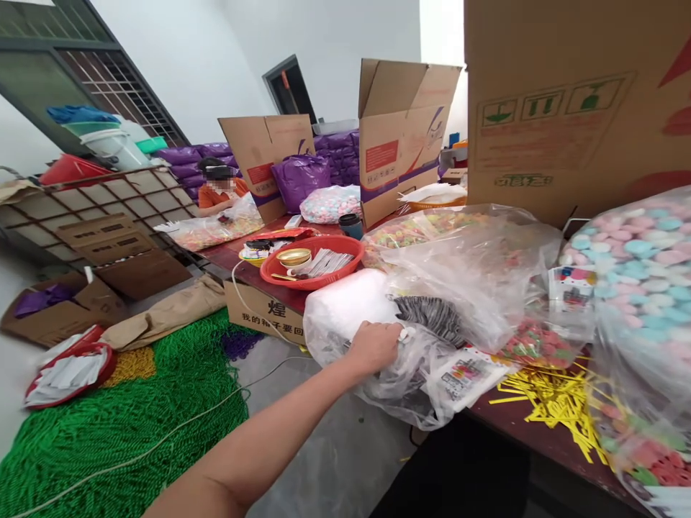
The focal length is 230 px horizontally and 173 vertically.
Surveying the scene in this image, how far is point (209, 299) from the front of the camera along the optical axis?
1.336 meters

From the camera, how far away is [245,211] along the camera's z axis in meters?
1.271

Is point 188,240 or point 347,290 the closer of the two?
point 347,290

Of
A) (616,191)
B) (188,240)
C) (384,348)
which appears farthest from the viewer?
(188,240)

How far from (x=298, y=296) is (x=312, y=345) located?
0.221m

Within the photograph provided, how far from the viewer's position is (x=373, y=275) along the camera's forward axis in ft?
1.756

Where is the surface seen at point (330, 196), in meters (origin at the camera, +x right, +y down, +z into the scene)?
(-0.070, -0.374, 1.027)

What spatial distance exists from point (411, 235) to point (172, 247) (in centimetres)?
257.8

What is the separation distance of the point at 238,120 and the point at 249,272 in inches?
31.86

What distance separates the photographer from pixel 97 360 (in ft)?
3.430

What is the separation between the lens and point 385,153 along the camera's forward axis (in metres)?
0.769

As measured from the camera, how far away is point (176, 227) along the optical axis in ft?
4.050

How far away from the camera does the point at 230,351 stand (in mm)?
1188

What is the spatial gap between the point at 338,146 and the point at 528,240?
241.5 centimetres

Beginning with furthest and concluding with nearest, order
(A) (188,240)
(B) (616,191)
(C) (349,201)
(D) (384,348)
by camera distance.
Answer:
(A) (188,240)
(C) (349,201)
(B) (616,191)
(D) (384,348)

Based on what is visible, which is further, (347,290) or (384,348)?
(347,290)

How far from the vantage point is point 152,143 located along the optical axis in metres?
1.910

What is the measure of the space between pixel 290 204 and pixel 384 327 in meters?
1.105

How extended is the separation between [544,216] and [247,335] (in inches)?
55.92

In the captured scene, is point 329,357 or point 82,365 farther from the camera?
point 82,365

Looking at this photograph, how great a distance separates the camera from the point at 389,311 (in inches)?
17.99

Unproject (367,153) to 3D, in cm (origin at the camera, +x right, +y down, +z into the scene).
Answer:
(7.0, -43.7, 70.6)

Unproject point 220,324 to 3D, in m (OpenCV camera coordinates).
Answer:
(-0.685, 0.478, 1.237)
